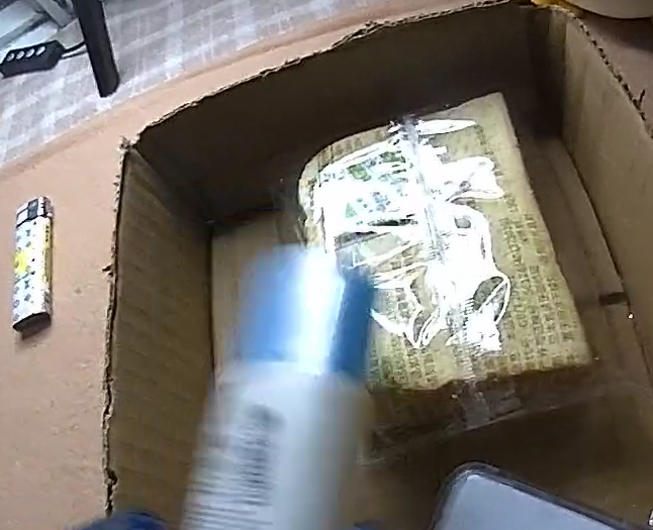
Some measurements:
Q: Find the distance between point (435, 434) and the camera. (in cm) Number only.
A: 17.6
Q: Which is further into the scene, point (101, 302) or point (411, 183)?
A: point (101, 302)
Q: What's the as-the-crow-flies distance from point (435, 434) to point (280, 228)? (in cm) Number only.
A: 11.5
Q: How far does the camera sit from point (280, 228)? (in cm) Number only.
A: 25.7
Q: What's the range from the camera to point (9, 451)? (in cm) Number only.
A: 26.2
